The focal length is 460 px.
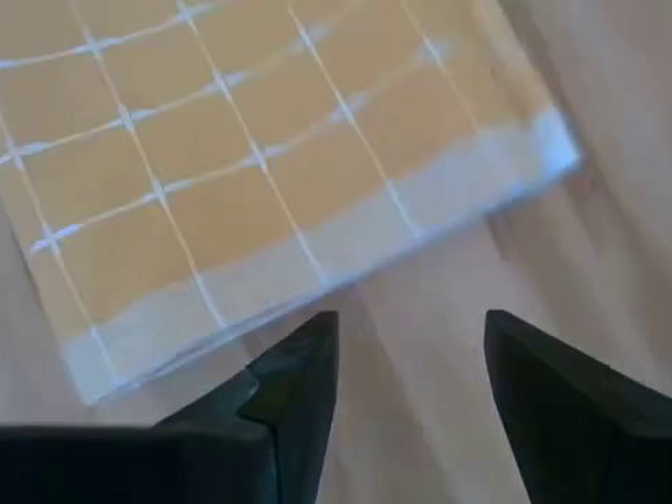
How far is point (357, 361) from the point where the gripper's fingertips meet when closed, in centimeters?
5.3

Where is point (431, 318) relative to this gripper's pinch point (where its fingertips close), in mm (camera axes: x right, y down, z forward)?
(14, 5, 50)

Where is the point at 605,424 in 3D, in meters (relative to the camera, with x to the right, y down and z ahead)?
(0.038, 0.024, 0.061)

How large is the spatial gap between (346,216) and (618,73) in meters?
0.123

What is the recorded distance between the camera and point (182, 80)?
17.0 centimetres

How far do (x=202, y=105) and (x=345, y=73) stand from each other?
0.053 m

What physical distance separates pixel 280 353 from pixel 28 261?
0.128m

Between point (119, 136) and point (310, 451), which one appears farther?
point (119, 136)

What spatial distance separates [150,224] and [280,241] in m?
0.045

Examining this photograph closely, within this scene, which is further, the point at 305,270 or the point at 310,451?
the point at 305,270

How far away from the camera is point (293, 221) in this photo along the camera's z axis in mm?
162

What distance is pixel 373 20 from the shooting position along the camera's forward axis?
172 millimetres

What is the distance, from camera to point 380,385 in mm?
155

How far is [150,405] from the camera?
0.156 m

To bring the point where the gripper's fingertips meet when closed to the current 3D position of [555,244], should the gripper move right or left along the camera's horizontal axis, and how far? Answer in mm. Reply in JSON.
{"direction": "right", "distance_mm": 61}

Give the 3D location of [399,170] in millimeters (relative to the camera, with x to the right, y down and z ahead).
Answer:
(23, -30, 164)

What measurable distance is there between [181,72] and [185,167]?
0.119 ft

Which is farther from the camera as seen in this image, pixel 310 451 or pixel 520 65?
pixel 520 65

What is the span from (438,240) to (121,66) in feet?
0.431

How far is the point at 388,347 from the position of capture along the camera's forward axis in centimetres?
15.6

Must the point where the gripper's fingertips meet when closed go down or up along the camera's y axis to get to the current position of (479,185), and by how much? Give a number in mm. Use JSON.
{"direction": "up", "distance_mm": 43}

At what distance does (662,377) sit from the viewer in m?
0.154

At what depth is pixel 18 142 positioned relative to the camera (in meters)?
0.168

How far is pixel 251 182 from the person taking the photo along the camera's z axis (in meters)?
0.164

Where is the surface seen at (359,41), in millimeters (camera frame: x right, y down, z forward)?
(9, -80, 171)
